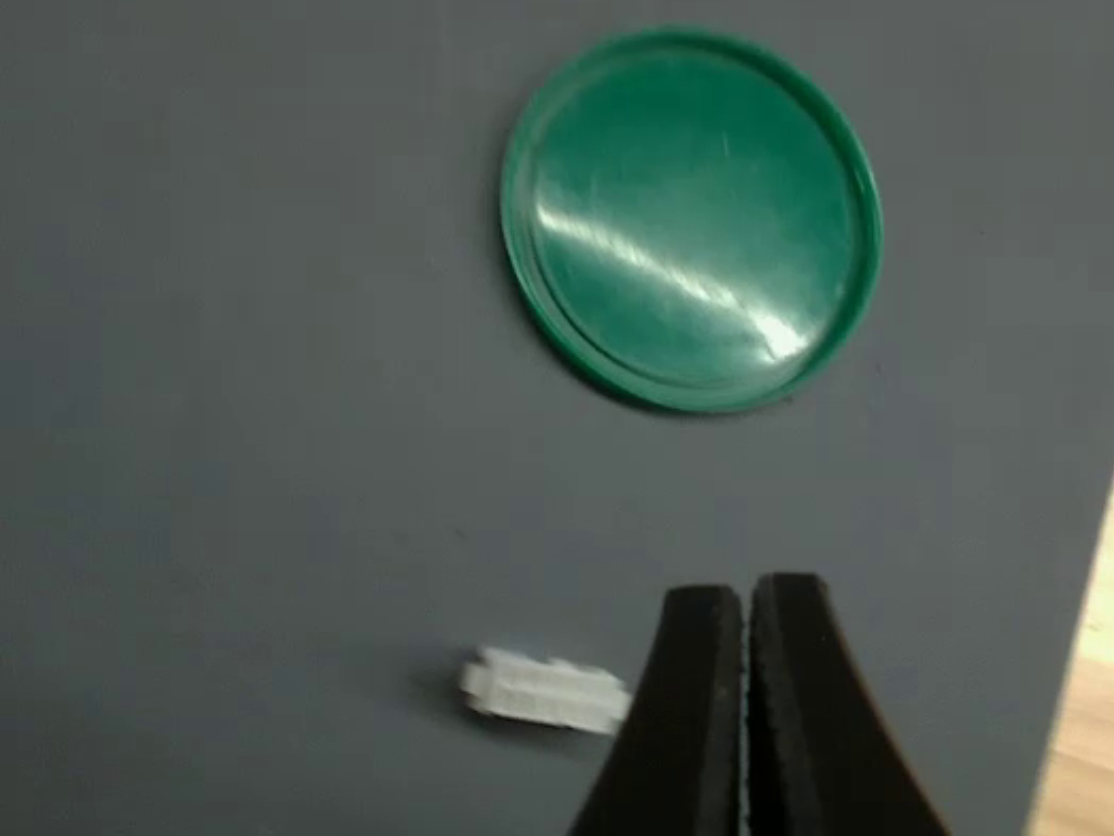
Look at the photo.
Can you tell whether the green lid is broader than 7 cm? Reply YES or NO. -> YES
Tell me the distance from the viewpoint to the mat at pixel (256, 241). (Unit: cm) Tell me briefly. -> About 26.1 cm from the camera.
Depth to the green lid, please. (Unit: cm) Answer in a sentence. -> It's about 28.4 cm away.
